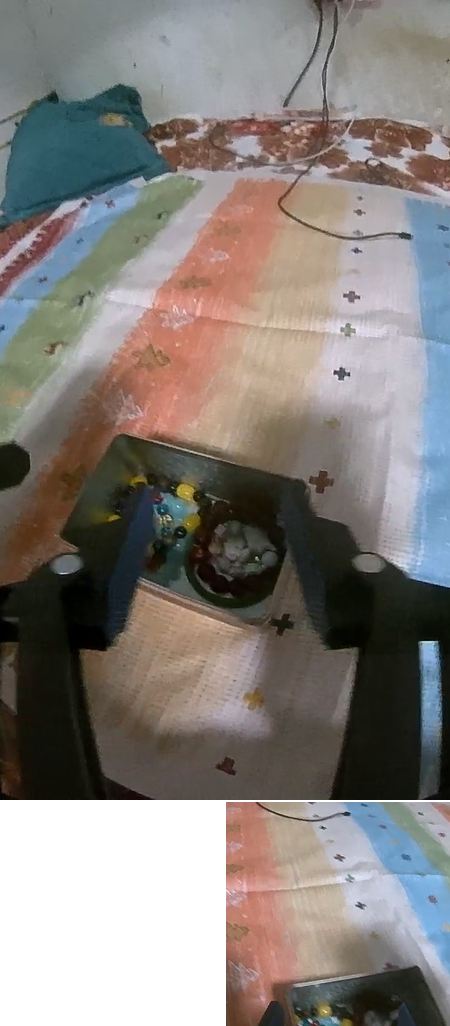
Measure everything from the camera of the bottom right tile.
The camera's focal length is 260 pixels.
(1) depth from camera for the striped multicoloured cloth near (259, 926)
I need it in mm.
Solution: approx. 338 millimetres
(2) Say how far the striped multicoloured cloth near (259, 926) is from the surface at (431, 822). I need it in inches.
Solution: approx. 23.0 inches
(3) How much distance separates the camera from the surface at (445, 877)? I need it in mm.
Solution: approx. 504 millimetres
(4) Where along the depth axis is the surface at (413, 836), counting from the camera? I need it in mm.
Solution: approx. 596 millimetres
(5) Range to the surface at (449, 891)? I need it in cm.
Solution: approx. 47.8 centimetres
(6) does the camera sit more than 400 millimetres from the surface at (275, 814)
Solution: yes
